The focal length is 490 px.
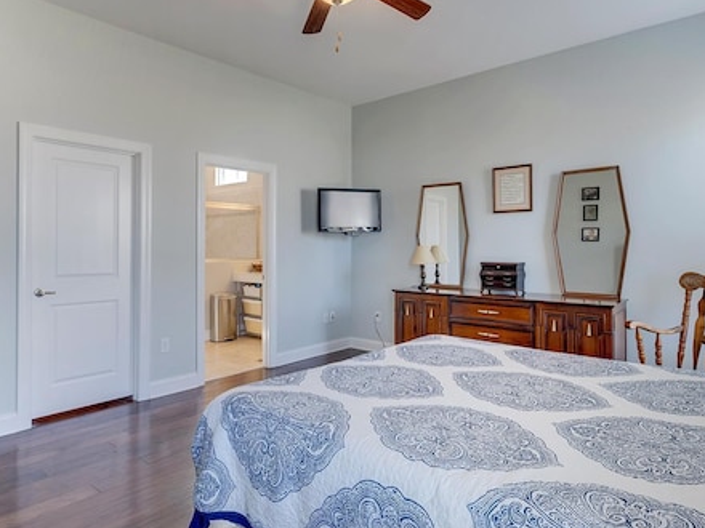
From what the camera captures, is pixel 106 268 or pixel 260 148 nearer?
pixel 106 268

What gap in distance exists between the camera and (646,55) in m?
3.61

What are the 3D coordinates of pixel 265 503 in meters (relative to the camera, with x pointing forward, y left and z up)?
(1.44, 0.26, -0.69)

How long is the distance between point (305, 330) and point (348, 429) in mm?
3748

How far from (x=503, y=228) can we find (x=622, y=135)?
1166 mm

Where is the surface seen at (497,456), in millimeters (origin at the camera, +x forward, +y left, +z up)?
(1164, -336, -448)

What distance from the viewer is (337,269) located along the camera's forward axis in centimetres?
538

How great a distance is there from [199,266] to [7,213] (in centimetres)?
141

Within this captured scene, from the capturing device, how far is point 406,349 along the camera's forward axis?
2.26 metres

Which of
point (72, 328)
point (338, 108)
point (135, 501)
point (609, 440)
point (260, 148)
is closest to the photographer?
point (609, 440)

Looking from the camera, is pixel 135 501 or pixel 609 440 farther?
pixel 135 501

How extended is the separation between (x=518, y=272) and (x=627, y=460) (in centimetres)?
315

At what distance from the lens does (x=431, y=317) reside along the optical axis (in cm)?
420

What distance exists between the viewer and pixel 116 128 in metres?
3.50

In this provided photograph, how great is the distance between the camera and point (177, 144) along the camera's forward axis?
12.7 ft

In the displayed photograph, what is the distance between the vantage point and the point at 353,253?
18.1 feet

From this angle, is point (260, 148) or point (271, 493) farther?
point (260, 148)

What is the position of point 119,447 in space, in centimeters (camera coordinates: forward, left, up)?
(287, 137, -107)

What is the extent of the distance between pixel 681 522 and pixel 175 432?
2.86m

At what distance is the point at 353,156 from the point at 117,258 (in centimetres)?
285

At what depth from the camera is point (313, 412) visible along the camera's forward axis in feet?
4.80

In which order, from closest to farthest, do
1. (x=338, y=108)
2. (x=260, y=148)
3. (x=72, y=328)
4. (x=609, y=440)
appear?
(x=609, y=440), (x=72, y=328), (x=260, y=148), (x=338, y=108)

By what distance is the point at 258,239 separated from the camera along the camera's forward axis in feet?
21.5
